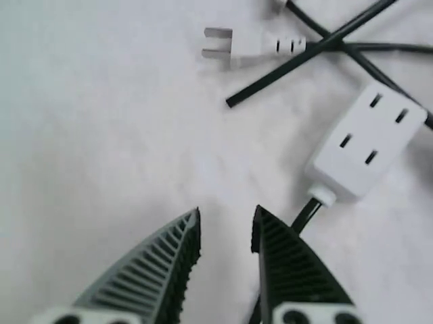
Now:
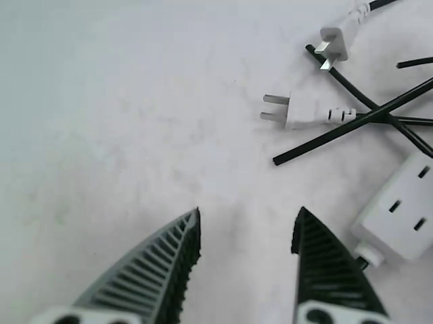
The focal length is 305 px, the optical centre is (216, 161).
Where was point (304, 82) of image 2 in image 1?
[248, 8]
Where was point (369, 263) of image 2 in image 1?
[322, 204]
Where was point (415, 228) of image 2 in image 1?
[366, 162]
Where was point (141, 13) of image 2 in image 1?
out of view
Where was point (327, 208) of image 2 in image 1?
[279, 150]
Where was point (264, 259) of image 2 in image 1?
[217, 210]
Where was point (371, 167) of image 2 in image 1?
[324, 101]
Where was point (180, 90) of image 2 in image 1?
[109, 31]
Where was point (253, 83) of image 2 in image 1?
[193, 15]
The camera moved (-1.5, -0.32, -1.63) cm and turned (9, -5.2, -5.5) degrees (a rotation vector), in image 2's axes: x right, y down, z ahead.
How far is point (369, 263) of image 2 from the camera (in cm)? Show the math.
In image 1: (322, 204)
Lens distortion: small
Corrected for the turn = (322, 204) rotated by (-9, 5.2, 5.5) degrees = (352, 269)
Parallax in x = 352 − 369 = -17 px
Pixels from centre = 352 − 216 = 136 px
Depth = (focal length × move right − pixels from centre × move ahead) / parallax = (305 × (-1.5) − 136 × (-1.63)) / (-17) = (-457.5 − (-221.68)) / (-17) = -235.82 / (-17) = 13.9 cm
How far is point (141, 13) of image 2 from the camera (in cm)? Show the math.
In image 1: out of view, so can't triangulate
Depth by eye ≈ 25.7 cm
